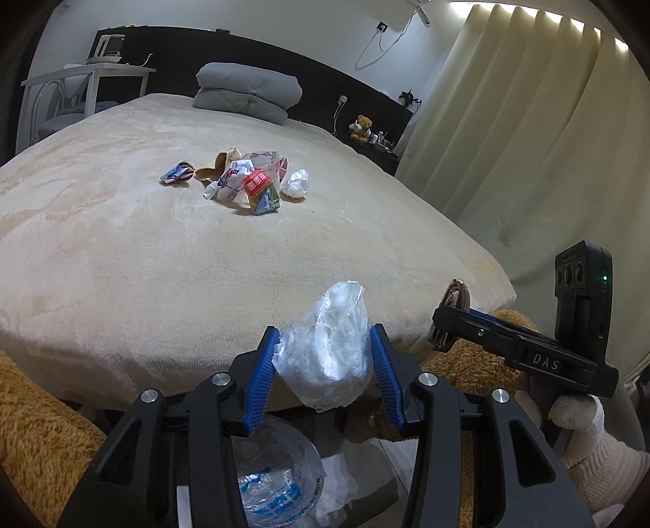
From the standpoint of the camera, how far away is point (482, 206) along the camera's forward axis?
1.33 metres

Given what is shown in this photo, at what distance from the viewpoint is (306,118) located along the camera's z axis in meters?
1.84

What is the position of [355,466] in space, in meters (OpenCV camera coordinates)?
(0.079, 0.531, 0.528)

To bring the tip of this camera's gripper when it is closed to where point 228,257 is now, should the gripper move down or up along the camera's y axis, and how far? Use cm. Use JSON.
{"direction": "up", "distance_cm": 5.0}

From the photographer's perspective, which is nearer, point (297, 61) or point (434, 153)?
point (297, 61)

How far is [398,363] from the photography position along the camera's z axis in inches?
3.45

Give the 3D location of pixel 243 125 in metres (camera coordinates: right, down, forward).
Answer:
(-0.366, -0.645, 0.933)

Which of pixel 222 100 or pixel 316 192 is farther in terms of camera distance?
pixel 222 100

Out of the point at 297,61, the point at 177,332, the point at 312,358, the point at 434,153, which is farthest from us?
the point at 434,153

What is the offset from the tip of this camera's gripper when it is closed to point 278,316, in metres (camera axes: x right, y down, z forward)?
(-0.049, 0.011, 0.121)

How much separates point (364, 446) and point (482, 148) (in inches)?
73.86

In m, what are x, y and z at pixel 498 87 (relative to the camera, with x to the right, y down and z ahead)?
(1.295, -1.378, 1.159)

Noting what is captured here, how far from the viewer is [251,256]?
28.0cm

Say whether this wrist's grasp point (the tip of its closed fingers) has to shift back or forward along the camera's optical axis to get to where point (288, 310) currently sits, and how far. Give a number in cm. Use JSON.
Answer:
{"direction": "forward", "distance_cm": 13.1}

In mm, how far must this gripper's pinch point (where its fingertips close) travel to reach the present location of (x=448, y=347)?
106

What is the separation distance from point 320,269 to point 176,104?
4.852ft

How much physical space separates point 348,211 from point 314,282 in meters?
0.25

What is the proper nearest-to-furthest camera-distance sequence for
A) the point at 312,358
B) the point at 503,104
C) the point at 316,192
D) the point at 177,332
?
1. the point at 312,358
2. the point at 177,332
3. the point at 316,192
4. the point at 503,104

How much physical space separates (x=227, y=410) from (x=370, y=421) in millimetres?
536

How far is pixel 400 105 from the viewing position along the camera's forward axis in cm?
204.7

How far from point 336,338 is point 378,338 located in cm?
1.8

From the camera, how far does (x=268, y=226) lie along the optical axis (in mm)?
331

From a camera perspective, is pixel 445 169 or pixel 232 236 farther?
pixel 445 169

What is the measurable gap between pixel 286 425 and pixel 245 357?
0.43 m

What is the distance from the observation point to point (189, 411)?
0.06m

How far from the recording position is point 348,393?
0.10m

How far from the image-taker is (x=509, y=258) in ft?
3.56
